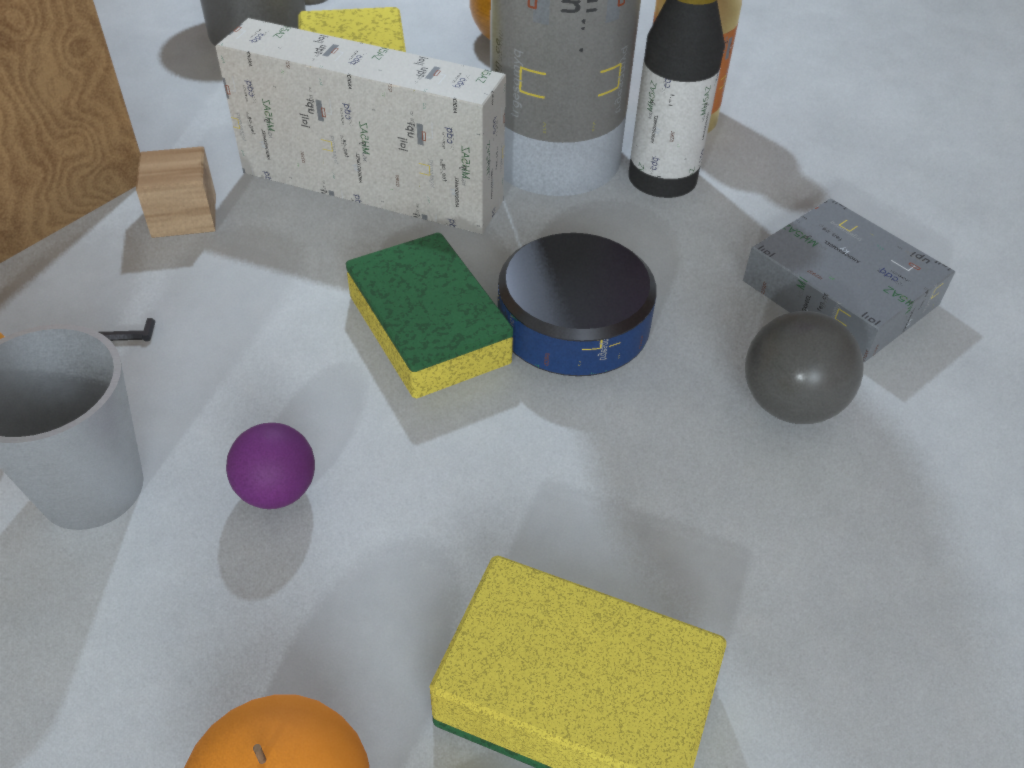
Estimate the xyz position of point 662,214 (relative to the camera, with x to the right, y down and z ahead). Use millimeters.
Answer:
(95, -107, 607)

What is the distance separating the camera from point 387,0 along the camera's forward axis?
79.0 cm

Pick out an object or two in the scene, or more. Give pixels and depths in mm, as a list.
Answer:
- sponge (574, 675): 363 mm
- can (577, 303): 498 mm

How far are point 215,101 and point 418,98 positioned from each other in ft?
0.72

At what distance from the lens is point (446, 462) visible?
1.545 feet

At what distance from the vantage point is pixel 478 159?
549mm

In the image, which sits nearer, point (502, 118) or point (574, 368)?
point (574, 368)

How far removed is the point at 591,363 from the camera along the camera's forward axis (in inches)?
19.66

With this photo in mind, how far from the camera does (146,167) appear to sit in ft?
1.85

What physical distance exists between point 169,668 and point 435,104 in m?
0.32

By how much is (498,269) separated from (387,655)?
250mm

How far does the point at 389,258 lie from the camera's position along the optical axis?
1.743 feet

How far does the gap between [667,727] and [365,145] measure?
1.233 ft

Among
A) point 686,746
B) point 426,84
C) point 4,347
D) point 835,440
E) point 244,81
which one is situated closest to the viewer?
point 686,746

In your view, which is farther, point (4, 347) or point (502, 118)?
point (502, 118)

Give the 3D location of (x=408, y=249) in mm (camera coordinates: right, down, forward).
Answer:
(-58, -75, 537)

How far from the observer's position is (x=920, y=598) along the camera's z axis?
426 millimetres

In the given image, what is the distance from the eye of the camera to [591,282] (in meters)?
0.51
